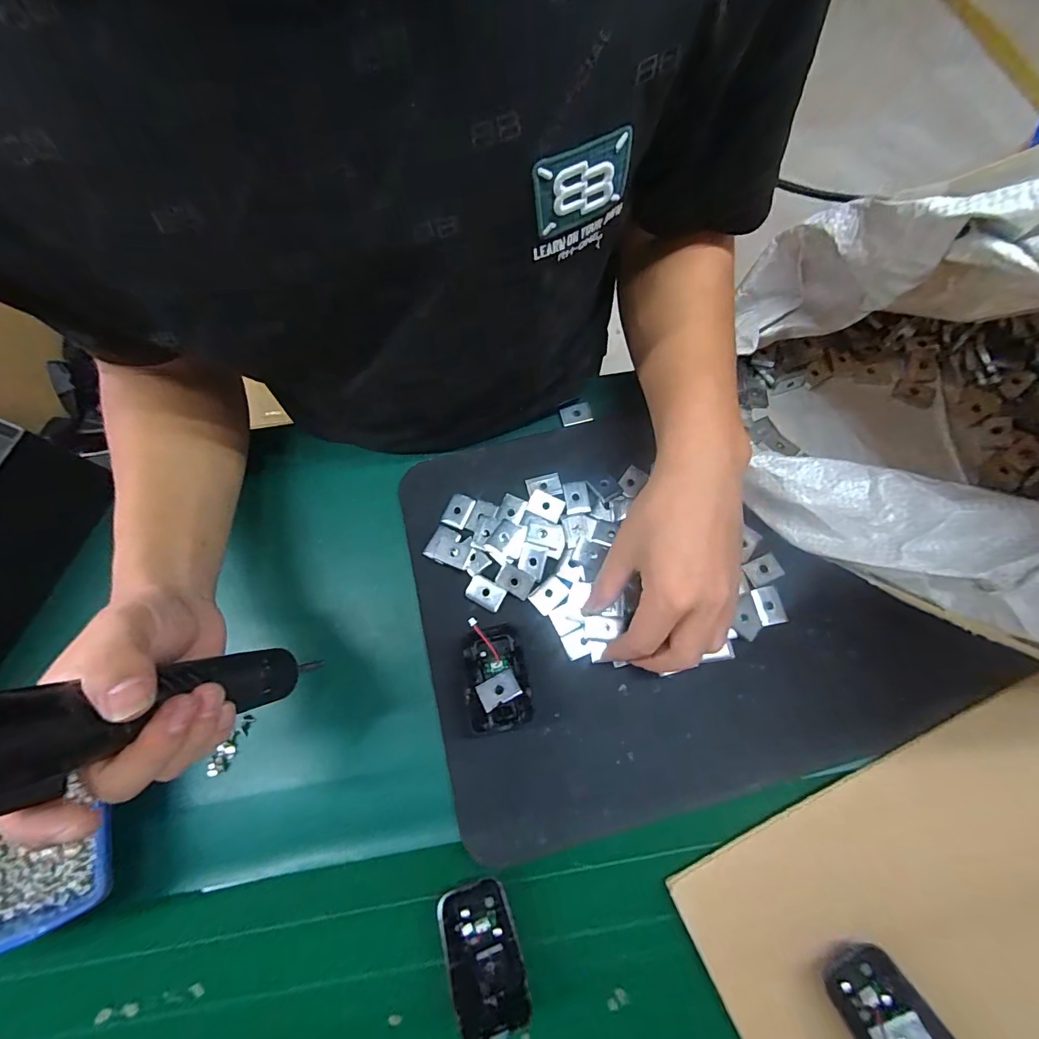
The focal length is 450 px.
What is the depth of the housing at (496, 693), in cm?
31.8
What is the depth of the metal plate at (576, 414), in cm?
40.2
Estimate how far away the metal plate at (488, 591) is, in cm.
34.5
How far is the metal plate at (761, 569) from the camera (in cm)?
34.7
